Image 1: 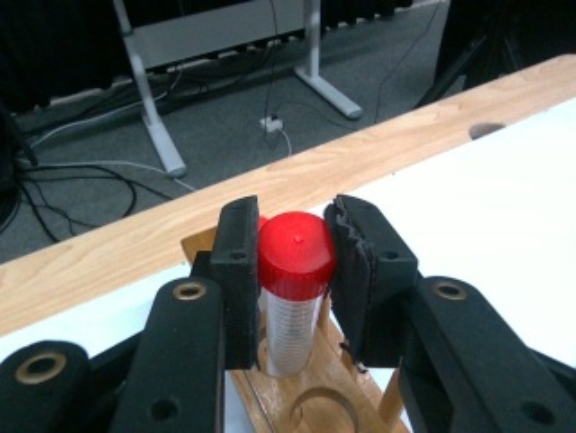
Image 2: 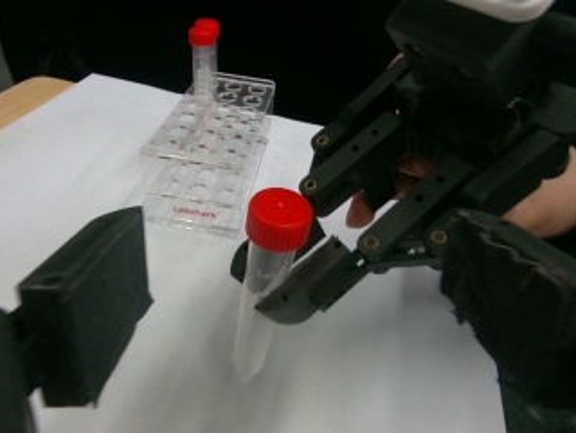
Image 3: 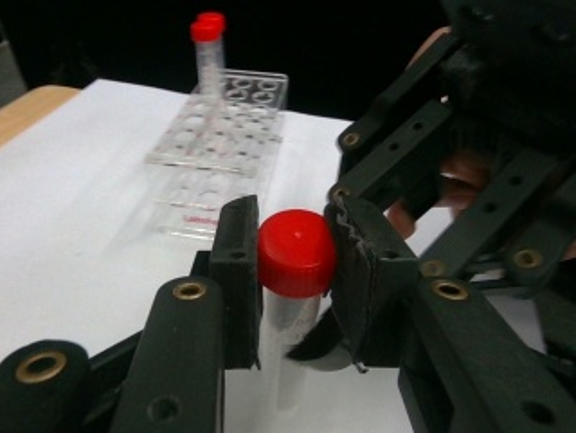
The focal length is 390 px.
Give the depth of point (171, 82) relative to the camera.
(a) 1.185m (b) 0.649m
(a)
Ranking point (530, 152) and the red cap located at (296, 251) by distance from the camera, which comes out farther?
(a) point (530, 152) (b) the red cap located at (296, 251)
(a)
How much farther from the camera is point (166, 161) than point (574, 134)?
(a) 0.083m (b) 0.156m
(b)
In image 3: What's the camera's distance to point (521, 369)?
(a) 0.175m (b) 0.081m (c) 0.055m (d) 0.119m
(c)
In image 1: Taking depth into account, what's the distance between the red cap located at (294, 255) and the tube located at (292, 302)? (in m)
0.012m
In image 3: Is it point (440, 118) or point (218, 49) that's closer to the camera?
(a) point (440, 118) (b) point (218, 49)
(a)
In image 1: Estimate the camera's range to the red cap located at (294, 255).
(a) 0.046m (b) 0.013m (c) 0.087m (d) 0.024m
(c)
